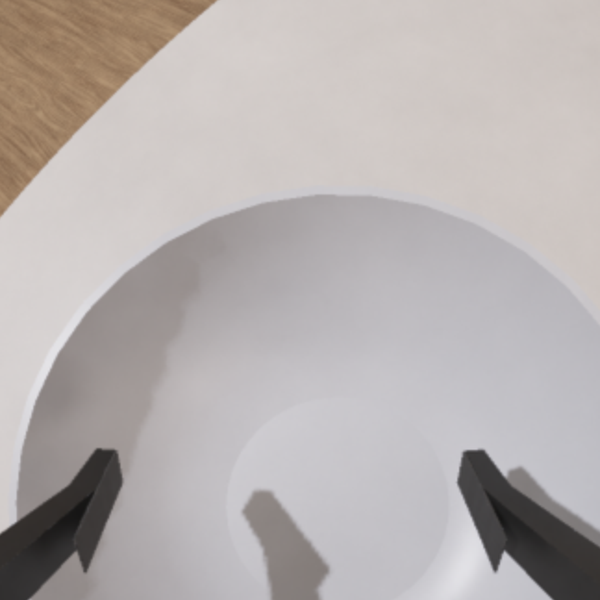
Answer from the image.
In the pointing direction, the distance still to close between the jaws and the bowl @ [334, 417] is 5 cm.
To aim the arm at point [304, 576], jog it 0 cm to the right and 6 cm down.
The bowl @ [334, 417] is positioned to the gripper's right.
